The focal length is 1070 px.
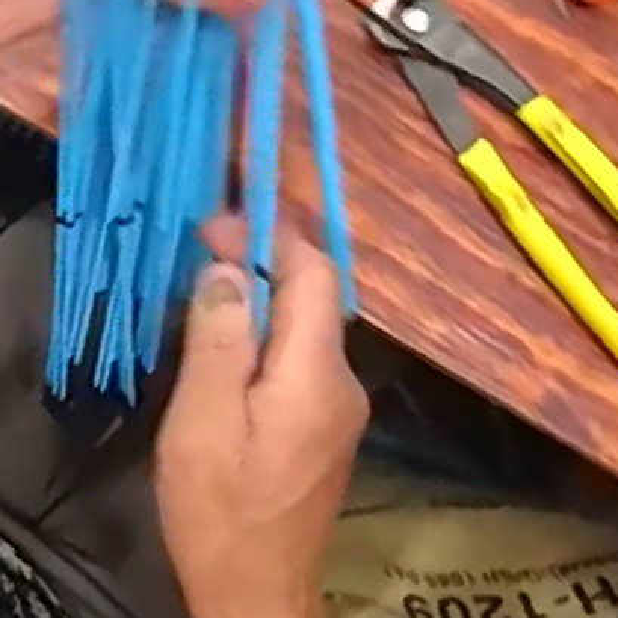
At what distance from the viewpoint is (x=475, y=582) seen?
89.1 cm

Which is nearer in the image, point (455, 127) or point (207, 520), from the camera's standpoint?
point (207, 520)

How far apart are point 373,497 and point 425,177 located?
1.870 feet

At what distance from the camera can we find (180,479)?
35.0 cm

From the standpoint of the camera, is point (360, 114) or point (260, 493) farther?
point (360, 114)

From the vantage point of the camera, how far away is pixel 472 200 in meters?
0.454

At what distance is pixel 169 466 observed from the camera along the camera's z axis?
0.352m

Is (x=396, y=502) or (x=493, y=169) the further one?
(x=396, y=502)

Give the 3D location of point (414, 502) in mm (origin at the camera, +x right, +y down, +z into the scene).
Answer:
(90, 168, 974)

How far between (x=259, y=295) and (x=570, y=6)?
0.714ft

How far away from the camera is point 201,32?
1.167ft

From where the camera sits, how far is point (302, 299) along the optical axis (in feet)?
1.186

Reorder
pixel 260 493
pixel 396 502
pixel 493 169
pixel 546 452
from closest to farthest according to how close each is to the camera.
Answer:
pixel 260 493 → pixel 493 169 → pixel 396 502 → pixel 546 452

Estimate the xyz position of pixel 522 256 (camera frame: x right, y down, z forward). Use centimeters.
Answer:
(8.6, -2.2, 45.3)

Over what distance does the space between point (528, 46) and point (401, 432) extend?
2.551 ft

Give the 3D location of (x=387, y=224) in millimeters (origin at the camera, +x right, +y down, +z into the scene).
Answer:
(32, -35, 448)

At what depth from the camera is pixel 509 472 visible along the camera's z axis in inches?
47.10

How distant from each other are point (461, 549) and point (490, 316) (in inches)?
20.31

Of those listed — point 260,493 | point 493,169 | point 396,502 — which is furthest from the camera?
point 396,502

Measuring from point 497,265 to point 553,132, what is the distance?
58 mm

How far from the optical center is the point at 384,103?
0.453 metres

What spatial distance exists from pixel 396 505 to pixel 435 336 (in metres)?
0.542

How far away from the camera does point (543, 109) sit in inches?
17.42
